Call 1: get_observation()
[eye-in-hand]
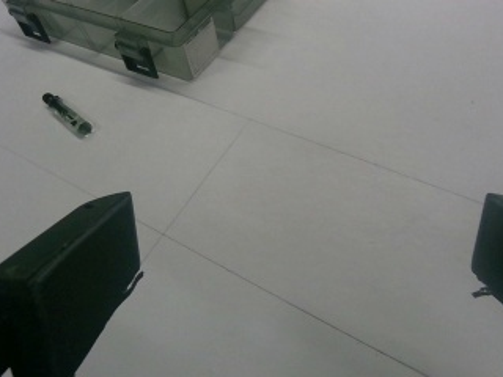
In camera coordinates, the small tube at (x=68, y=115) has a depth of 24.3cm.
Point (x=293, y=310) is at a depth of 15.9cm.
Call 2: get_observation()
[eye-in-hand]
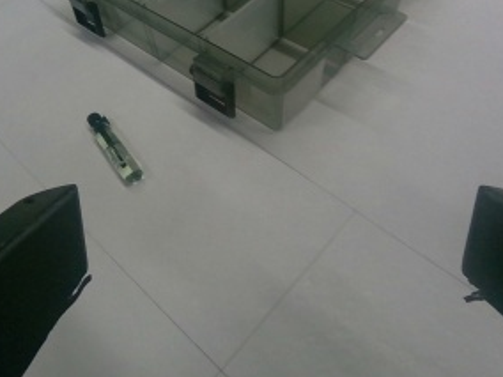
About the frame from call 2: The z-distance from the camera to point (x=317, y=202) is 18.8cm.
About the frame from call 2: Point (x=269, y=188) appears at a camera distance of 19.3cm.
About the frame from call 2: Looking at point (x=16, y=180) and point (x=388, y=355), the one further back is point (x=16, y=180).
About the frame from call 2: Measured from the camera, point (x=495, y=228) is 8.4cm away.
